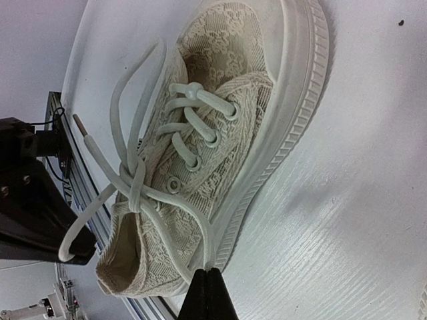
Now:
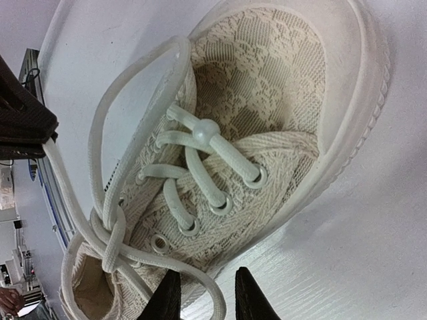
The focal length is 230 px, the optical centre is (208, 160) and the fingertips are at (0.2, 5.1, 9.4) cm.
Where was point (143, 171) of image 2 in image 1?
[157, 133]
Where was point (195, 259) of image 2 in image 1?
[201, 190]
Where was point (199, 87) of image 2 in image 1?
[192, 74]
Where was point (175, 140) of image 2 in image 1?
[176, 104]
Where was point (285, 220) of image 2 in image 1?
[267, 146]
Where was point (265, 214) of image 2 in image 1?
[246, 138]
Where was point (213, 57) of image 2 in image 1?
[195, 47]
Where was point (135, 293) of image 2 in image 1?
[157, 240]
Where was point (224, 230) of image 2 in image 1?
[218, 157]
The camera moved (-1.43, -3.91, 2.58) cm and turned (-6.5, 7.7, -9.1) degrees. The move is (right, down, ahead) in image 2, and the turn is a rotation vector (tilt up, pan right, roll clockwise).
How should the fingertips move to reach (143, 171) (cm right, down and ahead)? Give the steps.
Same point in image 1: (157, 133)
Lens distortion: small
Without the rotation = (157, 133) rotated by (6.5, -7.7, 9.1) degrees = (129, 94)
Parallax in y = 94 - 171 = -77 px
Pixels from centre = 94 - 160 = -66 px
Depth = (focal length * move down - pixels from centre * move ahead) / parallax = (230 * (-3.91) - (-66) * 2.58) / (-77) = (-899.3 - (-170.28)) / (-77) = -729.02 / (-77) = 9.5 cm
Right of the camera = (x - centre x) * depth / focal length = (143 - 208) * 9.5 / 230 = -2.7 cm
Down from the camera = (y - centre y) * depth / focal length = (171 - 160) * 9.5 / 230 = 0.5 cm
From the fingertips = (right, down, depth) - fingertips = (-2.7, 0.5, 9.5) - (0.2, 5.1, 9.4) = (-2.9, -4.6, 0.1) cm
Is that point where the fingertips would close? no
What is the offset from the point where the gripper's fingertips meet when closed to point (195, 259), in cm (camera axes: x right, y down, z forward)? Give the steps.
Same point in image 1: (201, 190)
Lens distortion: small
Without the rotation = (201, 190) rotated by (6.5, -7.7, 9.1) degrees = (167, 160)
Parallax in y = 160 - 259 = -99 px
Pixels from centre = 160 - 160 = 0 px
Depth = (focal length * move down - pixels from centre * move ahead) / parallax = (230 * (-3.91) - 0 * 2.58) / (-99) = (-899.3 - 0) / (-99) = -899.3 / (-99) = 9.1 cm
Right of the camera ~ -0.5 cm
Down from the camera ~ 4.1 cm
From the fingertips = (right, down, depth) - fingertips = (-0.5, 4.1, 9.1) - (0.2, 5.1, 9.4) = (-0.7, -1.0, -0.3) cm
Is that point where the fingertips would close? maybe
